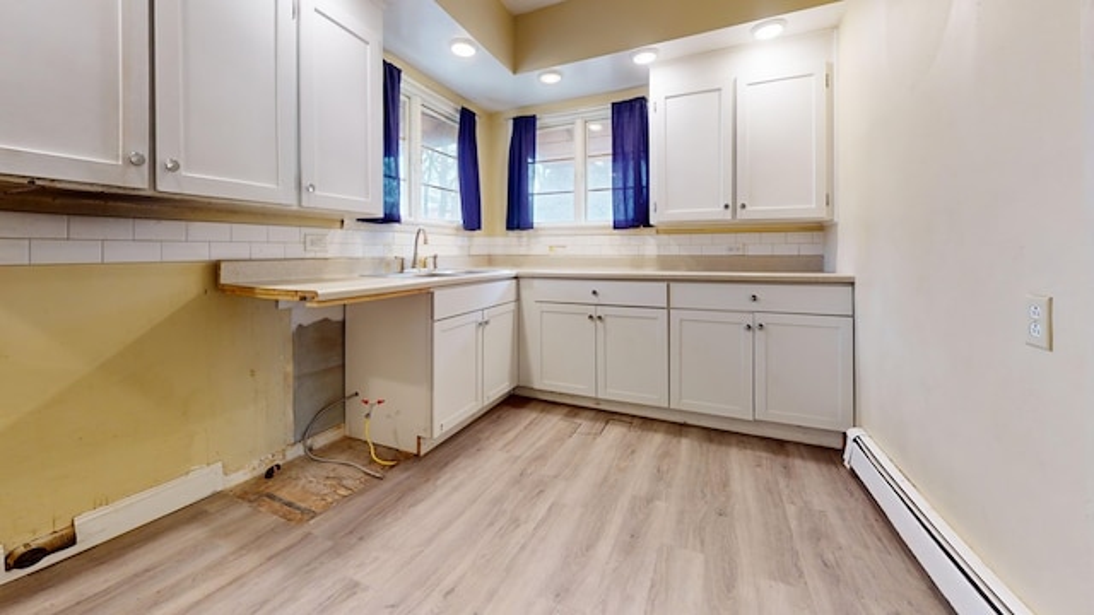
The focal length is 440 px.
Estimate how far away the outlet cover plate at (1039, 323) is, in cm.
104.6
